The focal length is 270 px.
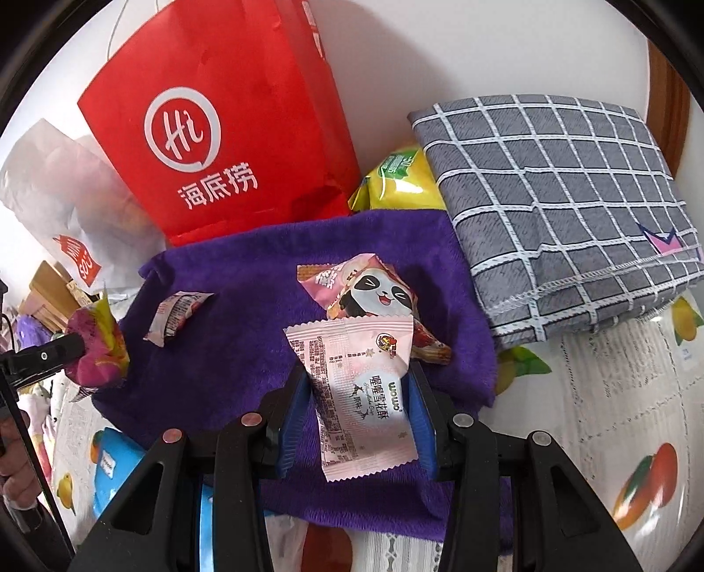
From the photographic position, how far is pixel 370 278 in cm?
14.2

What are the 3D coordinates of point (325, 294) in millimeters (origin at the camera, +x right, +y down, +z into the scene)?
(-19, -3, 156)

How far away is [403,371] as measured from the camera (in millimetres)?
106

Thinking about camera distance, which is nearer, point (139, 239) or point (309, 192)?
point (309, 192)

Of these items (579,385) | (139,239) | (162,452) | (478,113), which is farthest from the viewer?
(139,239)

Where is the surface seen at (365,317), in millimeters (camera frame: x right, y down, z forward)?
(3, 8, 114)

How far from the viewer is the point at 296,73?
0.131m

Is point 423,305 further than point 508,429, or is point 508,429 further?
point 423,305

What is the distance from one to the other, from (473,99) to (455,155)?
8.5cm

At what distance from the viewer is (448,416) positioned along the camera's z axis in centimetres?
7.9

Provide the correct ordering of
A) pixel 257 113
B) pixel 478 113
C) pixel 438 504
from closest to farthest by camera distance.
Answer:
1. pixel 438 504
2. pixel 257 113
3. pixel 478 113

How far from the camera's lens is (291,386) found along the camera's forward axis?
96mm

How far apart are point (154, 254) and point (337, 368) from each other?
0.318m

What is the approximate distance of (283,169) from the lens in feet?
0.630

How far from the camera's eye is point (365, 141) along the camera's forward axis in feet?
0.887

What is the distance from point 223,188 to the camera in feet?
0.676

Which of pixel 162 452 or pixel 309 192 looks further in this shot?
pixel 309 192

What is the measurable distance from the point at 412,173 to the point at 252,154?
5.24 inches

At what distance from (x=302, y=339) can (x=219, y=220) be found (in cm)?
19.8

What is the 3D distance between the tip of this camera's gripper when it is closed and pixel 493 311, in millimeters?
85

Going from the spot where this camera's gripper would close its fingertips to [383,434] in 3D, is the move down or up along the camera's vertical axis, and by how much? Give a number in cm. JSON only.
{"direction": "down", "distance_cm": 2.0}

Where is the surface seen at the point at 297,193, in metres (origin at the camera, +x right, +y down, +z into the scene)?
(-0.050, -0.088, 0.210)

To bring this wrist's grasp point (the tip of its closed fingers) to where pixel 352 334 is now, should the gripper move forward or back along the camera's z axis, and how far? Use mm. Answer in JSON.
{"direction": "back", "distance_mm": 19}

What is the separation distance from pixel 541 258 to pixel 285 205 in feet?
0.668

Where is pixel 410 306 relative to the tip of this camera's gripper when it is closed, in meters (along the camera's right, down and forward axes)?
(0.027, -0.033, 0.010)

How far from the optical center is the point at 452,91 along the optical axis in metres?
0.213

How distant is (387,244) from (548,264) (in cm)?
12.1
